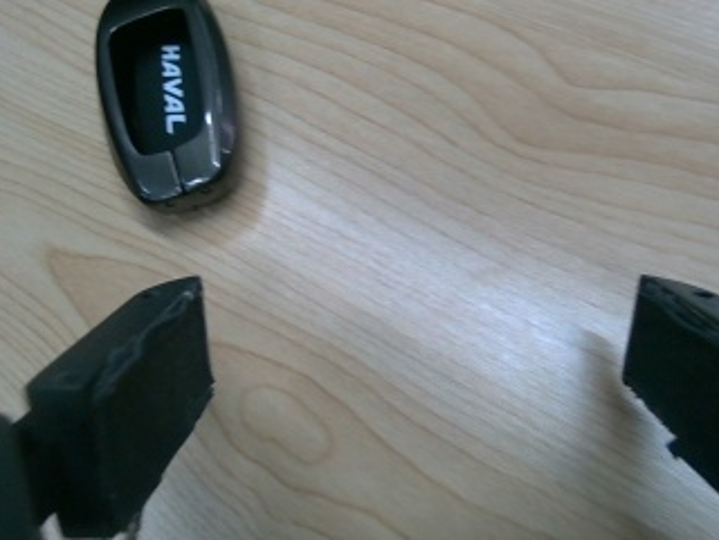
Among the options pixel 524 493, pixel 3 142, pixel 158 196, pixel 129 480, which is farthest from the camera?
pixel 3 142

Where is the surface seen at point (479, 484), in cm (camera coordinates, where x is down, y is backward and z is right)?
(4.6, -10.3, 2.6)

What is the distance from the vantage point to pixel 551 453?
0.10 metres

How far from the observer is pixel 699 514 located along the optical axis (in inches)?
3.69

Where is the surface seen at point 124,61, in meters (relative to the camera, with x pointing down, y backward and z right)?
(-0.065, -0.154, -0.073)

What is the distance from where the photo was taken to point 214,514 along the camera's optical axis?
4.34 inches

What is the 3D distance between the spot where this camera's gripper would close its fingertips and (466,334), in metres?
0.02

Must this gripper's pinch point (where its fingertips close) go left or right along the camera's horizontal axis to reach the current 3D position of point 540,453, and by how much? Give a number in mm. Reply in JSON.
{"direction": "right", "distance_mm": 26}

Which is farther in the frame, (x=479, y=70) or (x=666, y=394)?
(x=479, y=70)

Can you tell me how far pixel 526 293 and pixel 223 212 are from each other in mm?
86

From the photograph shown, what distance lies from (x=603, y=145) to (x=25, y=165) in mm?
178

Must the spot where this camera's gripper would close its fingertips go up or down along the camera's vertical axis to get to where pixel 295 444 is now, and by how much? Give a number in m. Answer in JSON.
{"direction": "down", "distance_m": 0.034}

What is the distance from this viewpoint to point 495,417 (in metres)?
0.11

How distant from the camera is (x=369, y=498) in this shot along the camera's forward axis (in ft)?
0.35

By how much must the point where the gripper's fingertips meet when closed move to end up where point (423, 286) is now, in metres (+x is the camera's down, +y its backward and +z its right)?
(-0.002, -0.010, 0.004)

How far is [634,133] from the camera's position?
0.13m

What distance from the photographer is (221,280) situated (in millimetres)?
133

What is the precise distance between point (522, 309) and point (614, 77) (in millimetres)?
76

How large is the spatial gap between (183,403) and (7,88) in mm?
166

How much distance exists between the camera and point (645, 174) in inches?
4.86

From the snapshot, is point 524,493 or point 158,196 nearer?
point 524,493

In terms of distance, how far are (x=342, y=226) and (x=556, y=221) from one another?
0.182 ft

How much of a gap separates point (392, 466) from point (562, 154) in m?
0.09

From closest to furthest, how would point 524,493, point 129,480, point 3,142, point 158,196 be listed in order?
point 129,480
point 524,493
point 158,196
point 3,142

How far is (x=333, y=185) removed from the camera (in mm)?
138

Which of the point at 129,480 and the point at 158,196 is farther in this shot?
the point at 158,196

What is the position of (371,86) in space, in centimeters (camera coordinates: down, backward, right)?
(-5.7, -15.1, 0.4)
